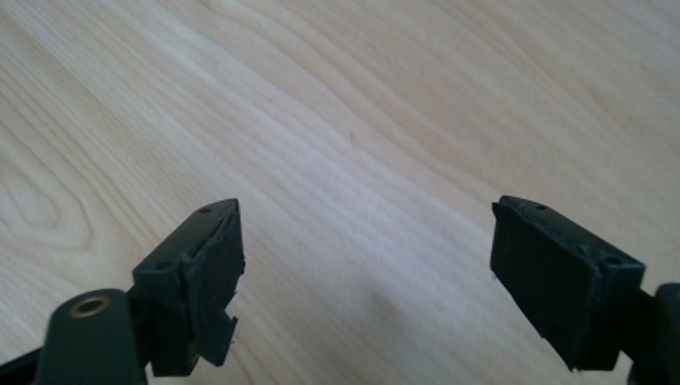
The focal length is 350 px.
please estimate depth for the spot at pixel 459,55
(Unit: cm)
From the lens, the spot at pixel 459,55 is about 20.0 cm away.
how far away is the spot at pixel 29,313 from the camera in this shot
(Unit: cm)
From the viewpoint of this photo, the spot at pixel 29,313 is 11.4 cm away.
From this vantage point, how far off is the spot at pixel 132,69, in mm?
The spot at pixel 132,69 sits 157 mm from the camera.
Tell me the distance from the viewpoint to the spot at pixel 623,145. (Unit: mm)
Along the camera's viewing axis, the spot at pixel 623,145 is 197 mm out.
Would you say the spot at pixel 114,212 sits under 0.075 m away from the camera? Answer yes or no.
No.
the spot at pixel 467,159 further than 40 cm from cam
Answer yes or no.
No.
